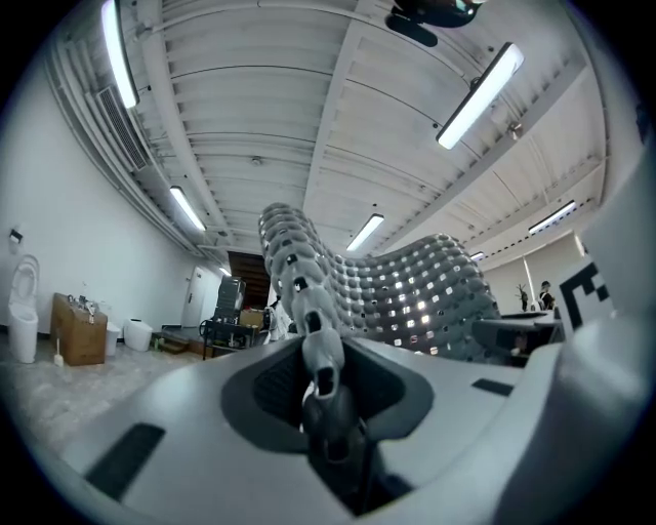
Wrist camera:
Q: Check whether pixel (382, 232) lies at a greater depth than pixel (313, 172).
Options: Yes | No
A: Yes
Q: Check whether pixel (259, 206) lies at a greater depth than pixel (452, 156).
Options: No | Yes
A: Yes
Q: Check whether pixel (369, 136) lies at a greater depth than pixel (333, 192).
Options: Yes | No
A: No
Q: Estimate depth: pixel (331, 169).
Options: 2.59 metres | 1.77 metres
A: 1.77 metres
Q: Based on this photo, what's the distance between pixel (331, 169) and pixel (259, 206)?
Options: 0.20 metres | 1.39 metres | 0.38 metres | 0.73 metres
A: 1.39 metres
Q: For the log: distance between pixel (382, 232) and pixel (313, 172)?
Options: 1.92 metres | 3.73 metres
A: 1.92 metres
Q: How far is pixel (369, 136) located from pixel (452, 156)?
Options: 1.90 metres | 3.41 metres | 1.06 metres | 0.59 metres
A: 1.06 metres
